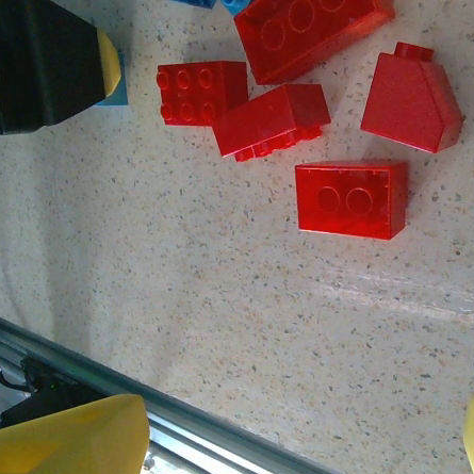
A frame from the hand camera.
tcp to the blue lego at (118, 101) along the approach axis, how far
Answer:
22.3 centimeters.
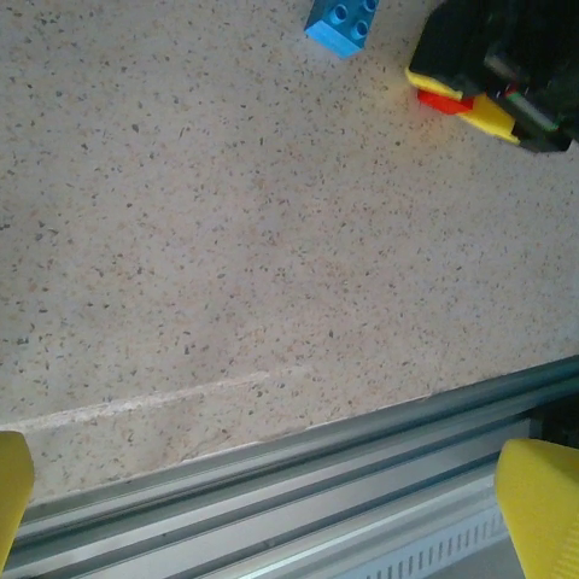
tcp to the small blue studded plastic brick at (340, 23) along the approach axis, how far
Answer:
23.7 centimeters.
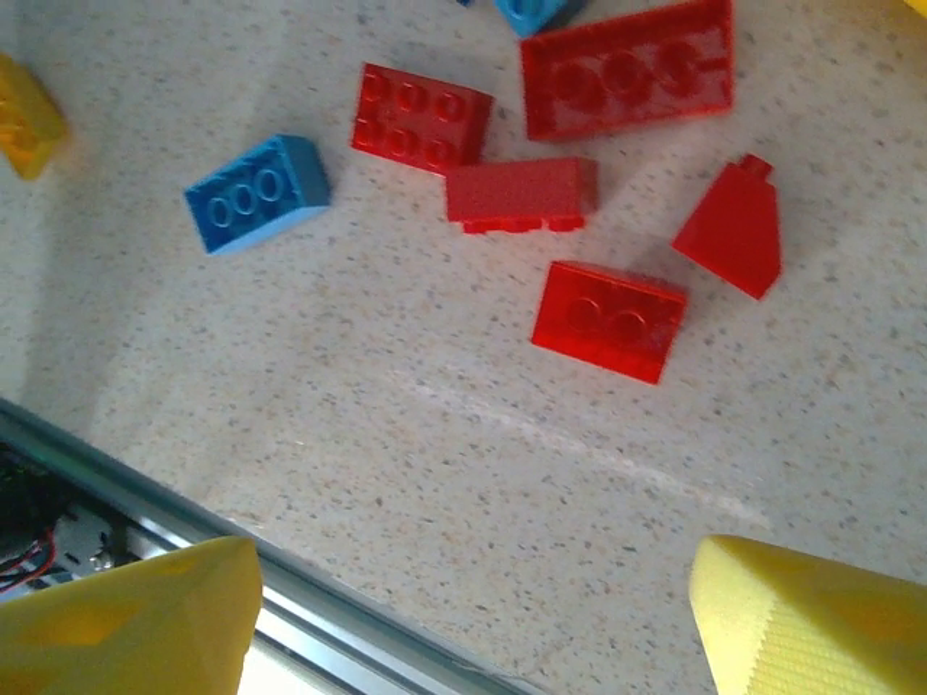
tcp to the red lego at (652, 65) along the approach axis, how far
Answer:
12.5 centimeters.
